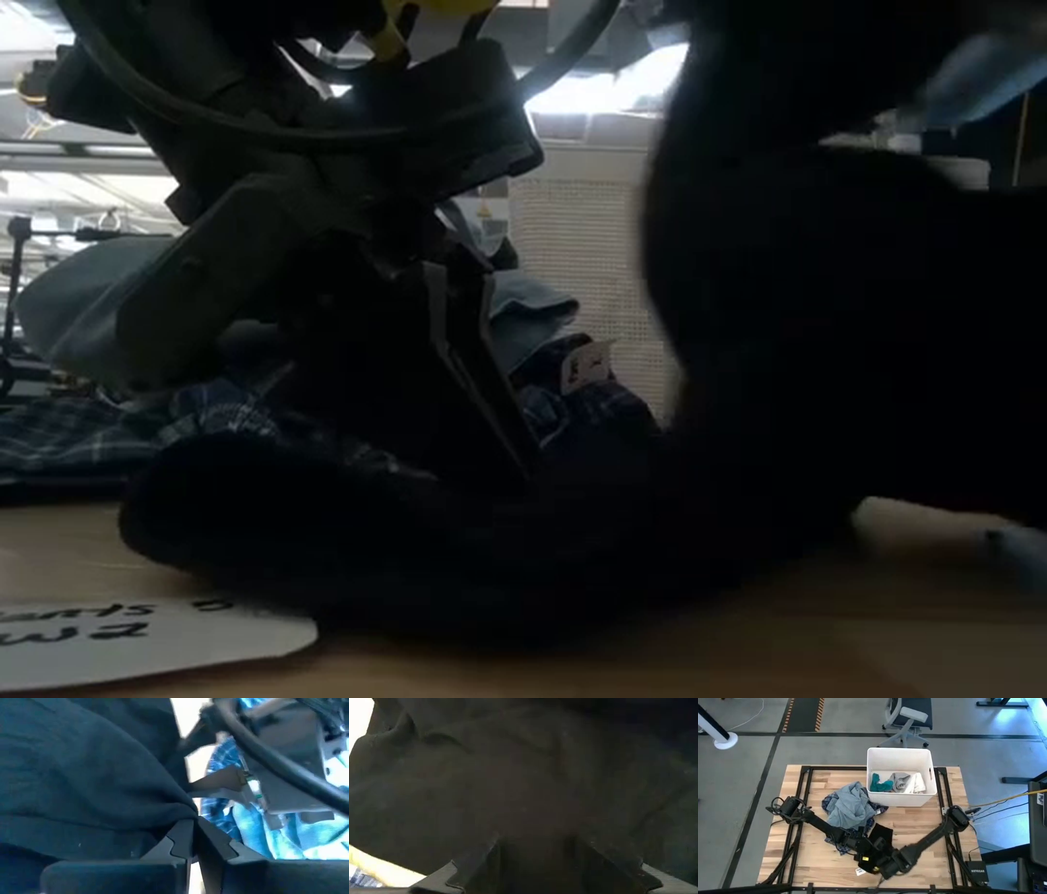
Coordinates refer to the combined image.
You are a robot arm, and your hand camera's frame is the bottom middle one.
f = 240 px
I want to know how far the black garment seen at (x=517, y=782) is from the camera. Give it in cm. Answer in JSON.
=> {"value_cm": 11.8}
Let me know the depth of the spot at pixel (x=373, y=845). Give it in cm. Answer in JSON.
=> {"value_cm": 11.3}
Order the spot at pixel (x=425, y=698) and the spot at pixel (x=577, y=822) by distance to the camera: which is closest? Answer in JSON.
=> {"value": "spot at pixel (x=577, y=822)"}
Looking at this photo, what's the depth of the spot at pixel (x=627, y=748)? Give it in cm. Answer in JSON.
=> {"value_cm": 11.8}
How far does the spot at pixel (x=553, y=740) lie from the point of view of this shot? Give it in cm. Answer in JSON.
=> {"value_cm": 12.1}
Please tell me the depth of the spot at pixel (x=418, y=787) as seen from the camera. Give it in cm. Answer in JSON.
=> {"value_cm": 12.1}
